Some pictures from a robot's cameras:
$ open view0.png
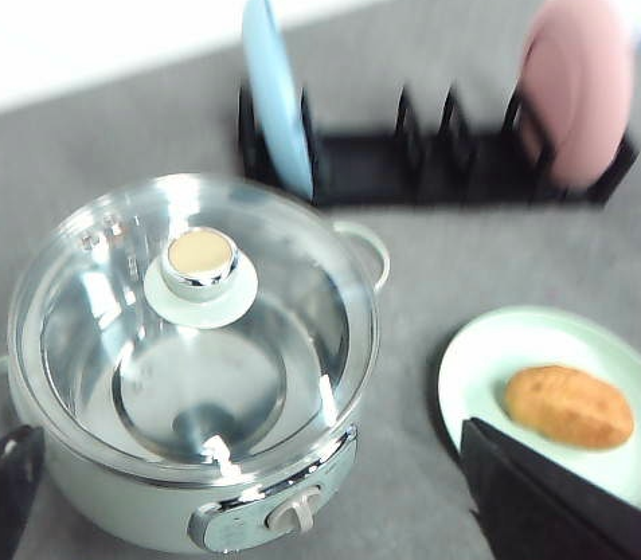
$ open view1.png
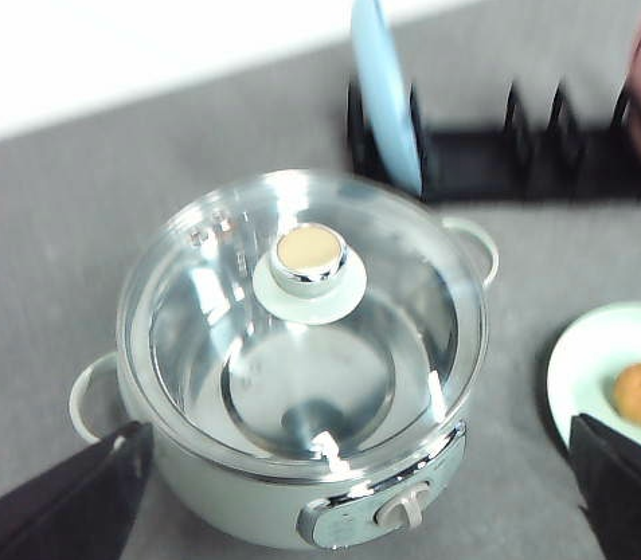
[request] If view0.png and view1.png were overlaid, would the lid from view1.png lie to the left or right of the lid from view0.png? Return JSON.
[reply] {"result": "right"}
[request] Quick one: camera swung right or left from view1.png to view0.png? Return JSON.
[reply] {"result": "right"}
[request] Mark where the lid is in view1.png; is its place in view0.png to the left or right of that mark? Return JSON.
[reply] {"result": "left"}
